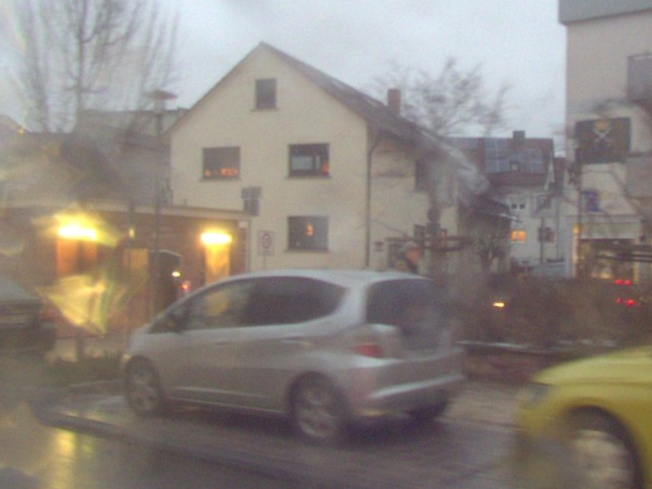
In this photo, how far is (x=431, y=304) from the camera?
787 cm

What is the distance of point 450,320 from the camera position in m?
7.77

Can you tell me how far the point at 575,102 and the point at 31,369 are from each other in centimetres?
2088

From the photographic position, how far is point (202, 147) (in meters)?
35.2

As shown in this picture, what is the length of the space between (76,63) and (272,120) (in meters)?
21.5

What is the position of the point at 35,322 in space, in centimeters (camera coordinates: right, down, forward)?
(-416, 109, 1308)

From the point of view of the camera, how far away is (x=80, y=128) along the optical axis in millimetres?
11779

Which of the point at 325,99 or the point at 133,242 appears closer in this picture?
the point at 133,242

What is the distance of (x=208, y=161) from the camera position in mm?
35065

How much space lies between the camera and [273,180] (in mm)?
33659

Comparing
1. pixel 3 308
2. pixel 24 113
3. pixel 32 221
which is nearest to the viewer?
pixel 24 113

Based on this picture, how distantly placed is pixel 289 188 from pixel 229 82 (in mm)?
4902

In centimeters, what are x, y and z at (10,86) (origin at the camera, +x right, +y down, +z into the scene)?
(-400, -197, 1167)

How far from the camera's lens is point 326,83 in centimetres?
3557

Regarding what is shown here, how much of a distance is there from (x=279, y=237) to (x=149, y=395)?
80.0 feet

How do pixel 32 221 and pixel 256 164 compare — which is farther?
pixel 256 164

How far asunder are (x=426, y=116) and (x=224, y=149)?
22.7m

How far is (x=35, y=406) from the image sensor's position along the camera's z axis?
1039 centimetres

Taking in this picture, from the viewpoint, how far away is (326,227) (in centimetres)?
3283

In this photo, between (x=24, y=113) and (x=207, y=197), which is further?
(x=207, y=197)

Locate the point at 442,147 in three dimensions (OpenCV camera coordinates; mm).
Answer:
(1844, -1496, 13760)

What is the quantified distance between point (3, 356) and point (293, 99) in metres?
22.1

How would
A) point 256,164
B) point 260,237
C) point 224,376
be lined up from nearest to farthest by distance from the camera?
point 224,376, point 260,237, point 256,164
